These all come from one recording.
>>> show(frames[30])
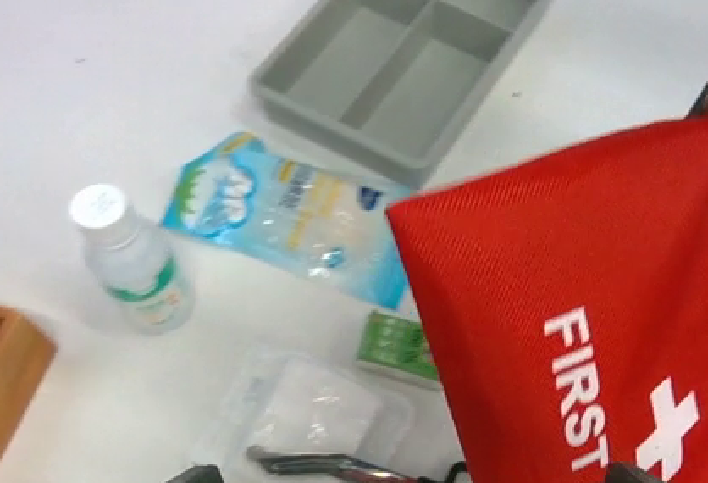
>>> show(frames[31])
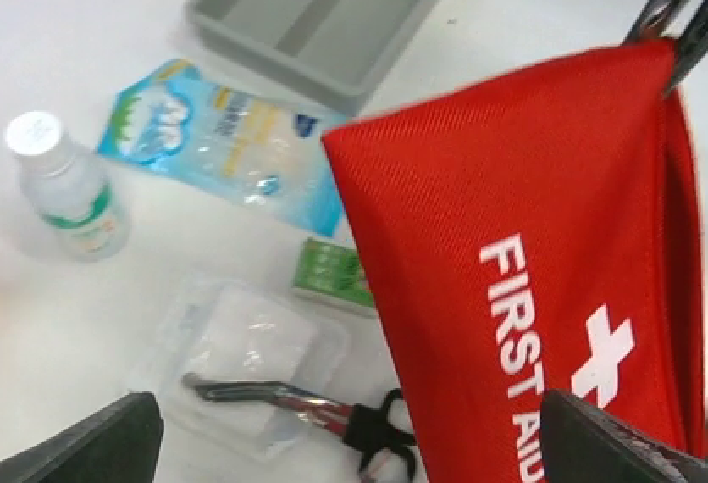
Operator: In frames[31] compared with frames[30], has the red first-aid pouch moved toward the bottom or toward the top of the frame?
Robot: Toward the top.
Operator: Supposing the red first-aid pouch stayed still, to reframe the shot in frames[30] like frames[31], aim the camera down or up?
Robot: Down.
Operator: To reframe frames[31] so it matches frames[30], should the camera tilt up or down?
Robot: Up.
